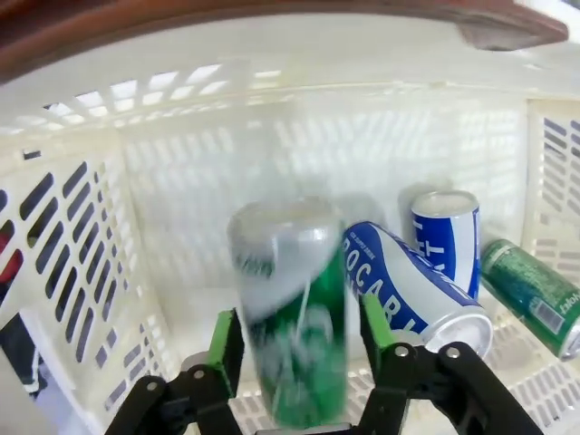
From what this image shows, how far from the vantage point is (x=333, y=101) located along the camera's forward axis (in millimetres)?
218

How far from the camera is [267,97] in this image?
0.21 metres

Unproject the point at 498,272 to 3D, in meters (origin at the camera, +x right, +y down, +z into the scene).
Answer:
(0.196, 0.043, 0.253)

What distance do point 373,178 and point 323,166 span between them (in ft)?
0.14

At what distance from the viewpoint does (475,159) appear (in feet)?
0.83

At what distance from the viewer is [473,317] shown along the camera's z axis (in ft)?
0.50

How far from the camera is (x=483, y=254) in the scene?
28.1cm

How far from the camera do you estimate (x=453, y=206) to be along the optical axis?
23.0 centimetres

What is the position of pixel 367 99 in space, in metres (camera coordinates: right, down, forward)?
(0.061, -0.091, 0.222)

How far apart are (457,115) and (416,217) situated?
0.10 m

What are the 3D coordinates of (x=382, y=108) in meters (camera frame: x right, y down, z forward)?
(0.073, -0.086, 0.226)

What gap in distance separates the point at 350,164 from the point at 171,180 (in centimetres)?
12.8

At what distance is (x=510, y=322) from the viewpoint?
0.970 feet

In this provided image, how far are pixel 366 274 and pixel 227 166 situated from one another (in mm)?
118

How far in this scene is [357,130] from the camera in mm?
228

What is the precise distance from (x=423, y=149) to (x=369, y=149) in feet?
0.16

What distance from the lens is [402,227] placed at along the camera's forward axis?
0.848ft

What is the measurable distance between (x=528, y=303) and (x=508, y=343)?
0.10 meters
